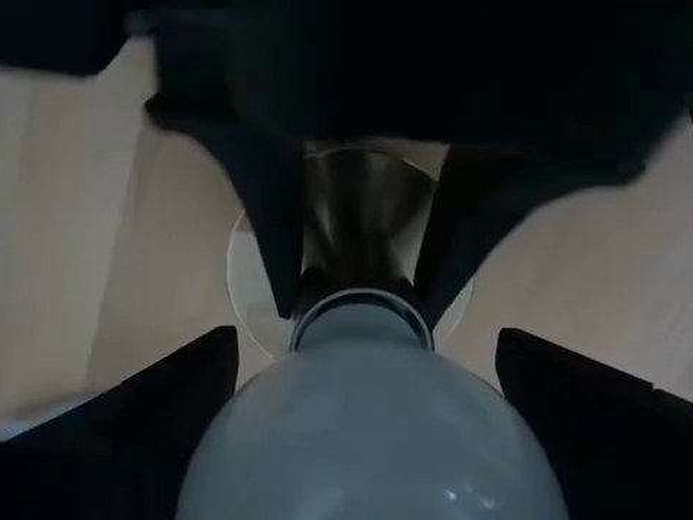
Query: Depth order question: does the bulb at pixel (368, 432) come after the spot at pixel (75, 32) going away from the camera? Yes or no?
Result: No
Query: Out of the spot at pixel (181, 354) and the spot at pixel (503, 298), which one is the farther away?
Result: The spot at pixel (503, 298)
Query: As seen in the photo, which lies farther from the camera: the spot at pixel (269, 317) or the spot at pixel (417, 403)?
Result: The spot at pixel (269, 317)
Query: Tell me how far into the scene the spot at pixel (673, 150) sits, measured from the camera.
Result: Around 7.5 inches
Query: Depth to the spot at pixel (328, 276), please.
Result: Around 5.6 inches
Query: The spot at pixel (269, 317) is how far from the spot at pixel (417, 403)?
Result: Around 5.6 inches
